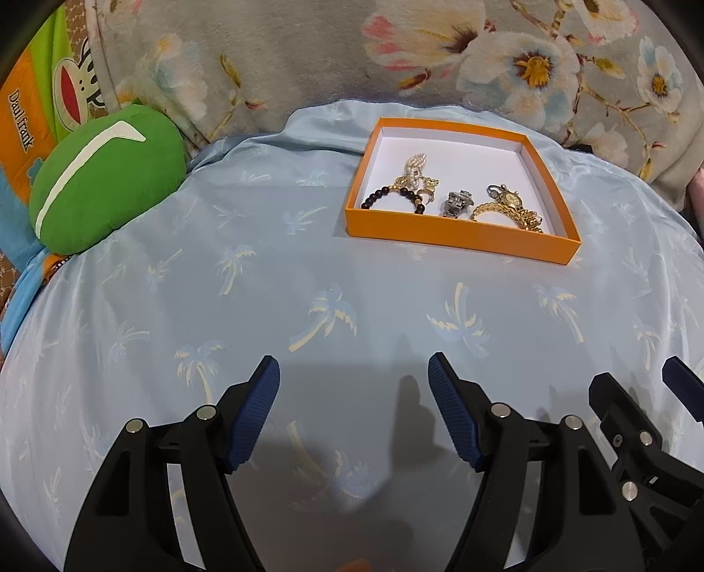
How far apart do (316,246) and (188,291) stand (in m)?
0.12

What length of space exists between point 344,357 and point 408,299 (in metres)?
0.06

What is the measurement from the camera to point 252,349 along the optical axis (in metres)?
0.15

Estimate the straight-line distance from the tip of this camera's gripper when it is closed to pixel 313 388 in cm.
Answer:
2.9

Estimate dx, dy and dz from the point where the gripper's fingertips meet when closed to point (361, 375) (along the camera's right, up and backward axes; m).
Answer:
(0.006, -0.014, -0.009)

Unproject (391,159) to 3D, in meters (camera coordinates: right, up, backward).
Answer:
(0.047, 0.151, -0.296)

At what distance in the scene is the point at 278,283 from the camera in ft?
0.63

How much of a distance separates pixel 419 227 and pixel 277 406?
16.0cm

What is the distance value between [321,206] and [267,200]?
0.07 metres

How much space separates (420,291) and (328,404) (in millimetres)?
96

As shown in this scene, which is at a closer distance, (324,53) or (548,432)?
(548,432)

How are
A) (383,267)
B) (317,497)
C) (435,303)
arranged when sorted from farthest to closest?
(383,267) > (435,303) > (317,497)

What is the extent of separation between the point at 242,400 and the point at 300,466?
5.6 centimetres

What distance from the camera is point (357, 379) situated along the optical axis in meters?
0.14

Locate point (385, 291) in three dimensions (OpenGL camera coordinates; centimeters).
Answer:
(2.3, -0.4, -18.2)

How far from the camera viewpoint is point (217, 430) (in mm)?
64

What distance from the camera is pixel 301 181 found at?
31.2 centimetres

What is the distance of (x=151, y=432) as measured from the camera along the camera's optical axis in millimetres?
60

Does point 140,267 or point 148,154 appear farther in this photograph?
point 148,154

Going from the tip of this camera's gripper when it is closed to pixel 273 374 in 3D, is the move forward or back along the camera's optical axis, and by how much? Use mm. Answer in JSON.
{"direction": "back", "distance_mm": 28}

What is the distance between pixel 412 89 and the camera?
12.82 inches

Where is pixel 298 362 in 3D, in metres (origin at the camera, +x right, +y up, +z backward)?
(-0.030, -0.044, -0.147)

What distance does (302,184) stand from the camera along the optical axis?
30.6 cm

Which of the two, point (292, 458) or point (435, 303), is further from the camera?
point (435, 303)

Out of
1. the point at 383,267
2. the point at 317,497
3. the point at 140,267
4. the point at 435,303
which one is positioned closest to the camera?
the point at 317,497

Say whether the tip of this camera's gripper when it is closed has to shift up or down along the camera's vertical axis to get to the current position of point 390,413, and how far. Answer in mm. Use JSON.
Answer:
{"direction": "down", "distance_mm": 29}

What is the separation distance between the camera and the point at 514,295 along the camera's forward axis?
17.0 cm
